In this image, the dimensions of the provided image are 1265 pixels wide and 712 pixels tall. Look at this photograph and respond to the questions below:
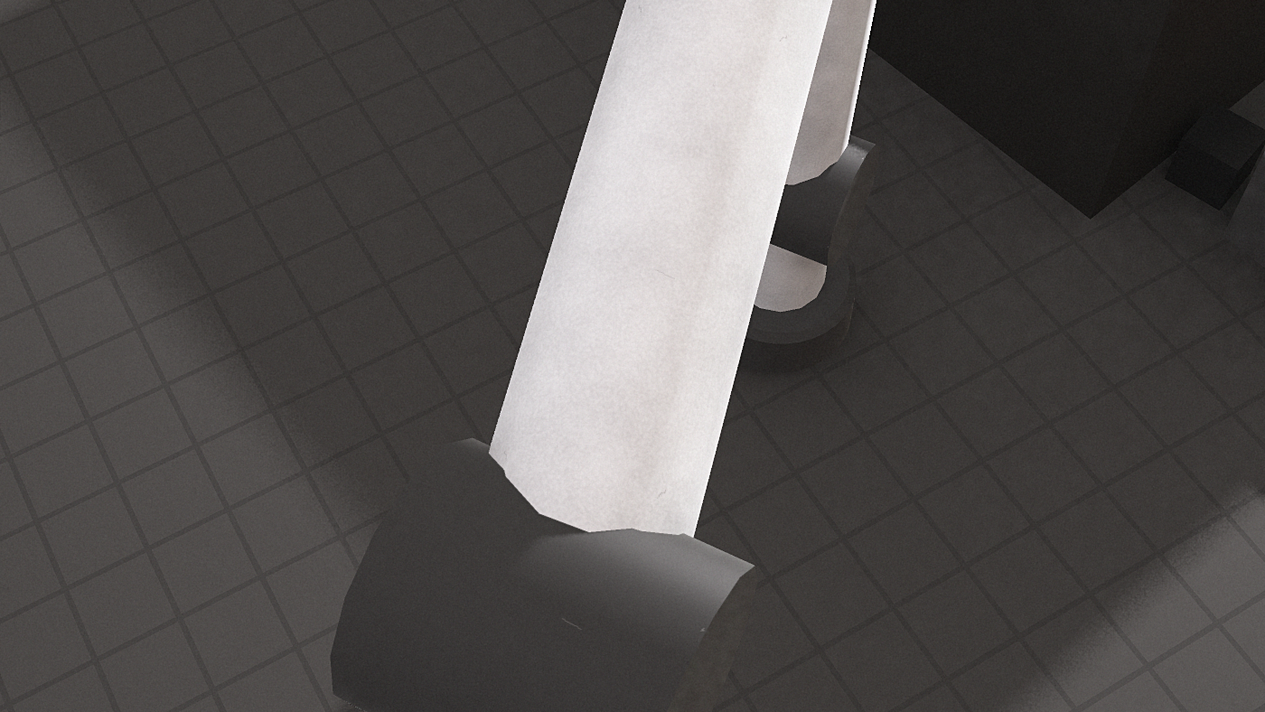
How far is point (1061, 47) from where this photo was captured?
31.53 inches

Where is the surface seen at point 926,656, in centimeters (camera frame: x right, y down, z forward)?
(13.5, 13.8, 72.8)

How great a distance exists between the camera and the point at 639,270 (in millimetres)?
325

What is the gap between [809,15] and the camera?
0.355m

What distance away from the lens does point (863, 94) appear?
0.912 meters

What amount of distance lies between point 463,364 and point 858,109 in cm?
27.5

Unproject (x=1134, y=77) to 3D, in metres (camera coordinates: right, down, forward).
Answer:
(0.244, -0.136, 0.772)

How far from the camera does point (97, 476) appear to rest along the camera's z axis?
30.87 inches

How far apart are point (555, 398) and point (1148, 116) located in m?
0.582

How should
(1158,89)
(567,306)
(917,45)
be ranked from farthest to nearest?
(917,45) → (1158,89) → (567,306)

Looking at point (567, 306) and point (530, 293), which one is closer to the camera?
point (567, 306)

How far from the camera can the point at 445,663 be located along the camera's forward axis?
11.78 inches

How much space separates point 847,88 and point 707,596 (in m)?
0.412

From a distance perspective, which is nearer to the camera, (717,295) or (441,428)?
(717,295)

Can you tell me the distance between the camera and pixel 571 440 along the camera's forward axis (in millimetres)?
314

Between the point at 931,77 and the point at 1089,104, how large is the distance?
11.5 centimetres

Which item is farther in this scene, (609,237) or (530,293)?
(530,293)

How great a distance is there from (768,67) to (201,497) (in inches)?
20.17

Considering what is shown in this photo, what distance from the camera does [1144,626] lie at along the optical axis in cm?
73.4

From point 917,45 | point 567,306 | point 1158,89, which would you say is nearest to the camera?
point 567,306

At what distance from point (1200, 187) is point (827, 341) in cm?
23.6

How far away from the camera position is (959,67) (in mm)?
875

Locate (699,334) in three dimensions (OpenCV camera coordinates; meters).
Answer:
(0.014, -0.004, 0.326)
